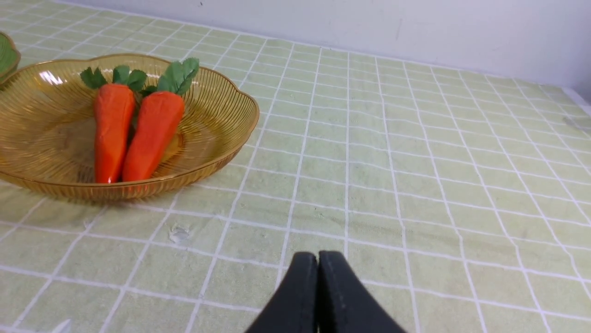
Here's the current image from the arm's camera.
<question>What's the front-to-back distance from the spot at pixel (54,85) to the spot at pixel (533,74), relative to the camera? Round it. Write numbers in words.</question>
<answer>thirty-one centimetres</answer>
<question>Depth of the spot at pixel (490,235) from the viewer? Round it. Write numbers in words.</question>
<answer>thirty-seven centimetres</answer>
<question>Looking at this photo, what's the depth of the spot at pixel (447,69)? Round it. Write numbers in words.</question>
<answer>seventy-three centimetres</answer>
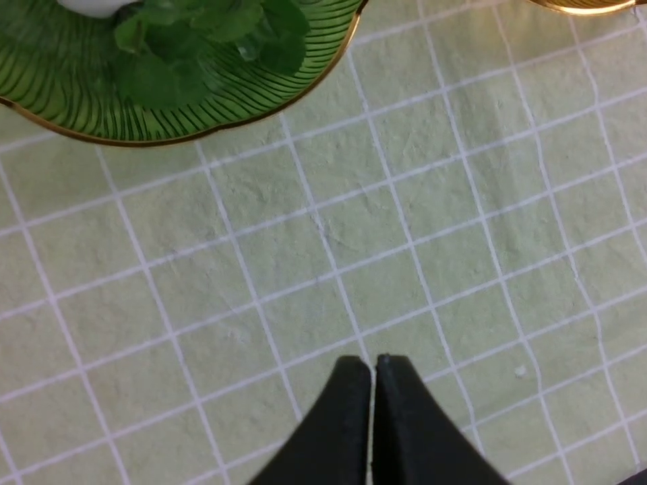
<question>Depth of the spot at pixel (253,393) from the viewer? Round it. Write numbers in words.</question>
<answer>thirty-four centimetres</answer>
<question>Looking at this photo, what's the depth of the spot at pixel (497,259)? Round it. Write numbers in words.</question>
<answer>thirty-six centimetres</answer>
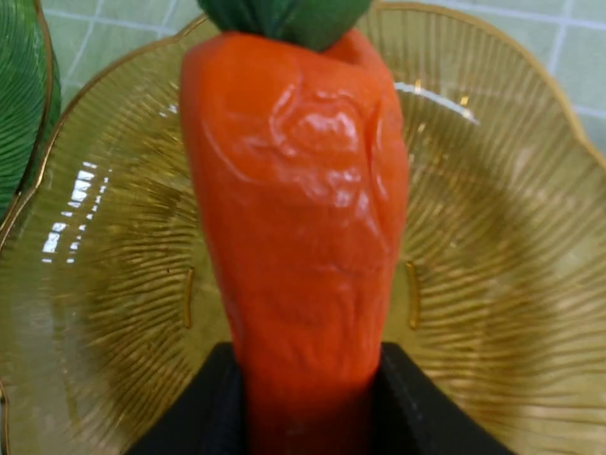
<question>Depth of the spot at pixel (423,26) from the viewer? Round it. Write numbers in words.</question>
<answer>twenty-two centimetres</answer>
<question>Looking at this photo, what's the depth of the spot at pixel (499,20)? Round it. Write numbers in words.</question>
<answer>twenty-five centimetres</answer>
